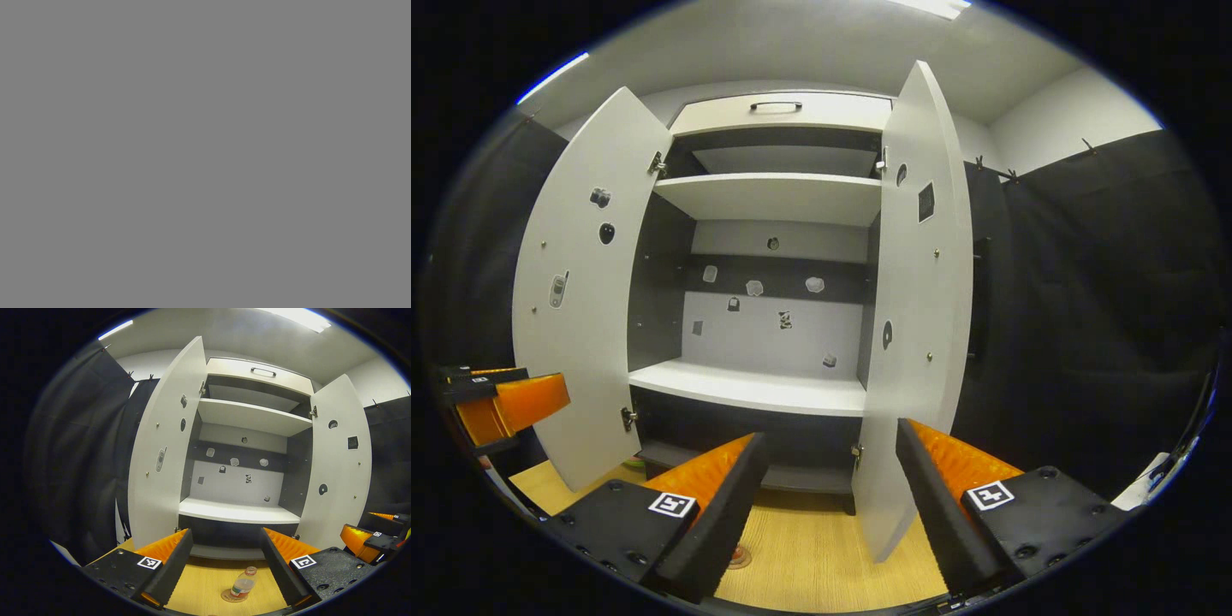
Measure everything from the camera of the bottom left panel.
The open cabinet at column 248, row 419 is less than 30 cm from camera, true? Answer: Nope.
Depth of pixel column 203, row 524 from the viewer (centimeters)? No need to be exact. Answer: Pixel column 203, row 524 sits about 64 cm away.
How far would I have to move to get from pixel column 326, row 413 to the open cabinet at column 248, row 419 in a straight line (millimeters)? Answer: The distance is about 357 mm.
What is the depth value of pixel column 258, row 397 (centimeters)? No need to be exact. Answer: Depth: 61 cm.
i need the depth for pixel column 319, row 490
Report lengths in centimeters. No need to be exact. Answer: It's about 32 cm away.
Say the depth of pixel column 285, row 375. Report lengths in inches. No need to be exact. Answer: Maybe 17 in.
